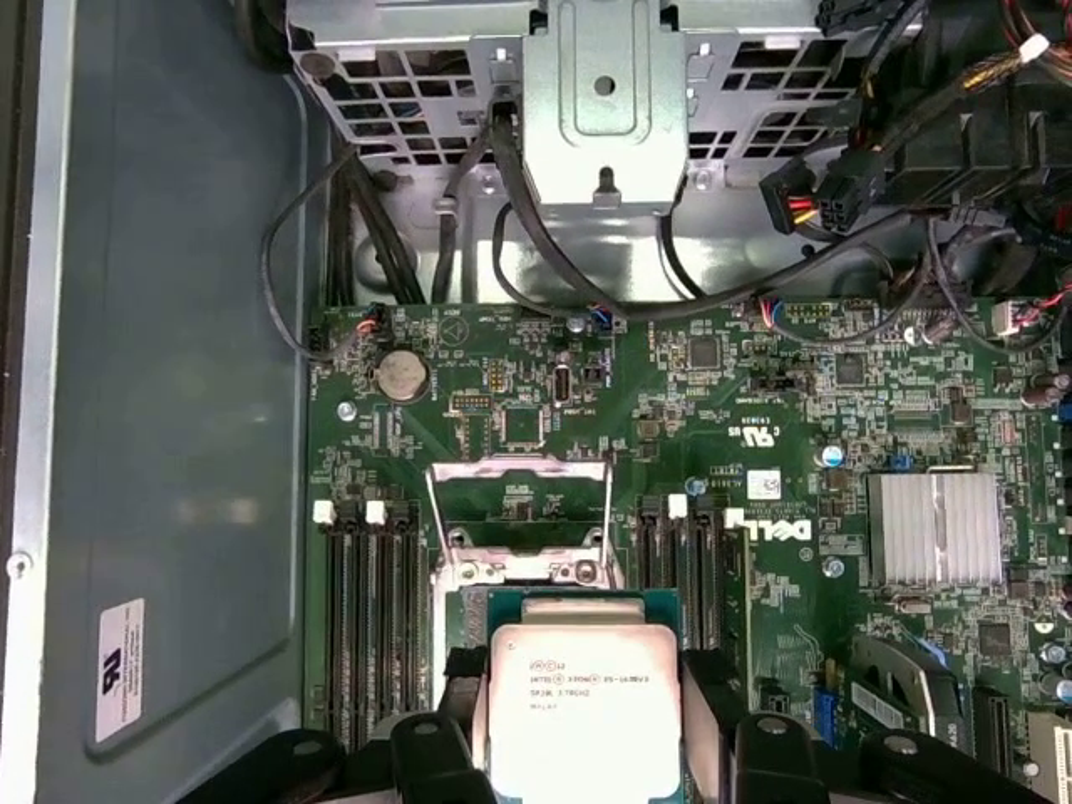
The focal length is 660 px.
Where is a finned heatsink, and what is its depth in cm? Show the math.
Position in the image: (937, 525)
Edge pixels: (871, 532), (1000, 527)
Size in pixels = sqrt((1000 - 871)**2 + (532 - 527)**2) = 129 px
Physical size ~ 4.7 cm
Depth = focal length * physical size / size in pixels = 660 * 4.7 / 129 = 24.0 cm
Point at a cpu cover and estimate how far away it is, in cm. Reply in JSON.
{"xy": [515, 501], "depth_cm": 26.7}
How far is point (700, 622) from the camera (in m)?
0.258
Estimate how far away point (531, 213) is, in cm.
20.4
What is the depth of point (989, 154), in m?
0.194
